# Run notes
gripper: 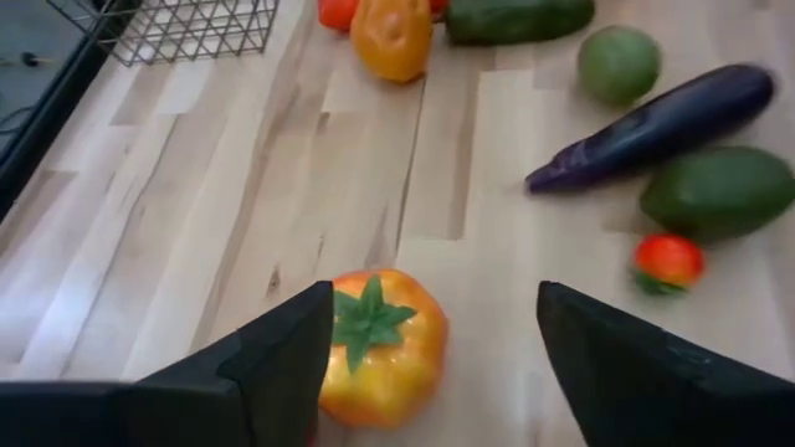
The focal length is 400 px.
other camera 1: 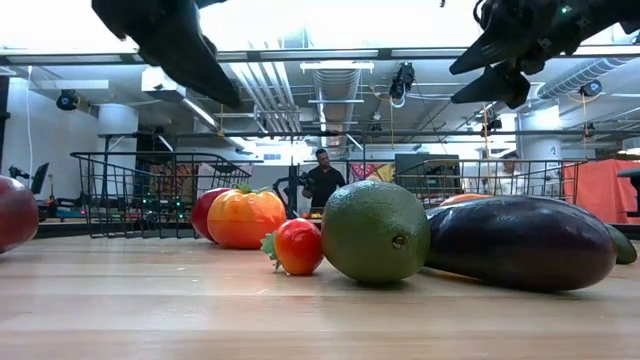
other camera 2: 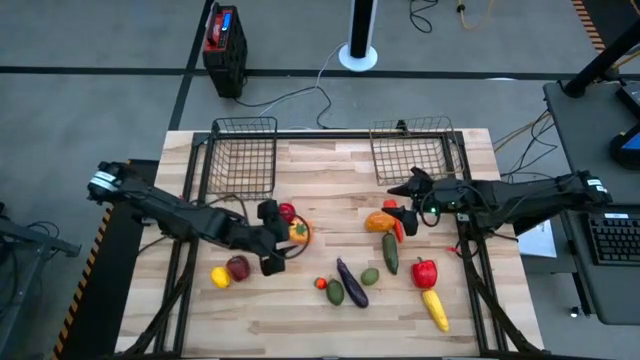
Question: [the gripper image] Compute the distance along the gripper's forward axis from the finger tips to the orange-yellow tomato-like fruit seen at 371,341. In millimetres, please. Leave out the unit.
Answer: 61

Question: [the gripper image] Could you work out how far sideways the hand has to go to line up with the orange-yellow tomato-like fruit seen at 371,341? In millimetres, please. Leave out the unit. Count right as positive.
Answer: -24

